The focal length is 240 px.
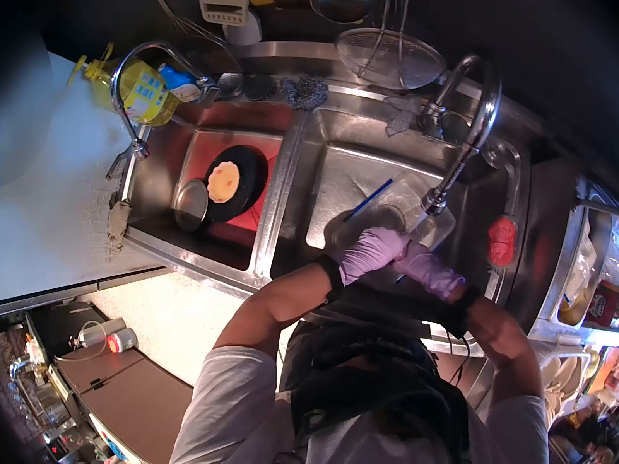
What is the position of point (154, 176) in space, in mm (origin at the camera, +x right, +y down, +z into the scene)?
(-594, -213, 753)

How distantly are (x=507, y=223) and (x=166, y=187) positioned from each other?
1102 millimetres

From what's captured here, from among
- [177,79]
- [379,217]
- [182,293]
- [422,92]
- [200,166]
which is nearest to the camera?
[422,92]

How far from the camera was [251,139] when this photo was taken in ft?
2.551

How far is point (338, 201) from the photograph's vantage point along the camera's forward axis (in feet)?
2.399

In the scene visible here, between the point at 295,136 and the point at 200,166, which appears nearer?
the point at 295,136

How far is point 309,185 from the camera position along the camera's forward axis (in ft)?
2.376

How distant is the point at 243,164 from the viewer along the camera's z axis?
0.723 meters

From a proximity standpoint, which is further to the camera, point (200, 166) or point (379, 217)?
point (200, 166)

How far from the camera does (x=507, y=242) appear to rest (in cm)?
40.7

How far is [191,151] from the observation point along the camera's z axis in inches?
32.57

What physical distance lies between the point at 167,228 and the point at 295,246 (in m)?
0.505

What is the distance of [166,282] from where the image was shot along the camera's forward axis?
1.441 m

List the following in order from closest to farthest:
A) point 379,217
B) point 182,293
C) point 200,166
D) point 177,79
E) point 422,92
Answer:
point 422,92 → point 177,79 → point 379,217 → point 200,166 → point 182,293

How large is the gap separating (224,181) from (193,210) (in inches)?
6.27

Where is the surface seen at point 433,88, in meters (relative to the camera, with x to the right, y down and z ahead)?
(0.256, -0.308, 0.387)

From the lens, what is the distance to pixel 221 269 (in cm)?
53.9

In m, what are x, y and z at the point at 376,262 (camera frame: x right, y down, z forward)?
(0.119, 0.055, 0.410)

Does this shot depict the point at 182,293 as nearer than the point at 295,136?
No

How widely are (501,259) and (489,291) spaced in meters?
0.082

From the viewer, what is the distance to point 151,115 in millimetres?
505

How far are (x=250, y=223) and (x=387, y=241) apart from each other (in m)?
0.443

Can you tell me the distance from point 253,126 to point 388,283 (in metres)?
0.678
